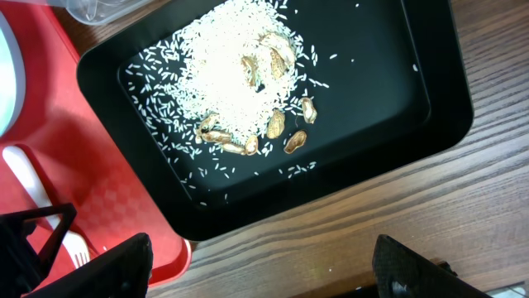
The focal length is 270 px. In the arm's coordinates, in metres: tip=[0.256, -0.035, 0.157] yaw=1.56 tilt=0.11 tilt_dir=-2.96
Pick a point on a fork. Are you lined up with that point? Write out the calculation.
Fork: at (15, 157)
Going straight down, the gripper lands at: (266, 130)
Offset right in the picture: about -0.252 m
Offset up in the picture: about -0.032 m
Picture right, in the arm's axes = (cos(yaw), sin(yaw)) = (cos(1.56), sin(1.56)) = (0.011, 1.000)
Picture up, in the arm's axes = (-sin(yaw), cos(yaw)) = (-1.000, 0.011)
Move = offset right * picture right + offset up * picture up = -0.252 * (0.011, 1.000) + (-0.032) * (-1.000, 0.011) = (0.029, -0.252) m
Goal = tip + move = (0.256, -0.035) + (0.029, -0.252) = (0.285, -0.287) m
Length of the move = sqrt(0.029^2 + (-0.252)^2) = 0.254 m
Lined up (within 0.02 m)? 0.254 >= 0.02, so no
